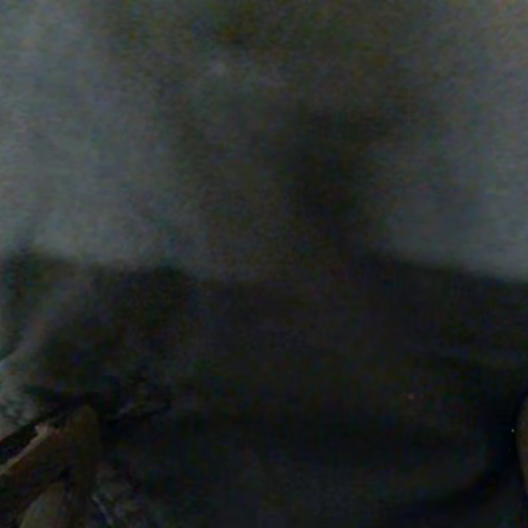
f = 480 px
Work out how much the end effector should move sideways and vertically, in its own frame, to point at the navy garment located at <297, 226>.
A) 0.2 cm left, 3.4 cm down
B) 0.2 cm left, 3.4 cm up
B) 0.2 cm left, 3.4 cm up
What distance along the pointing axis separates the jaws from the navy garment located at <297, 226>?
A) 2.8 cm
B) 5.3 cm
A) 2.8 cm
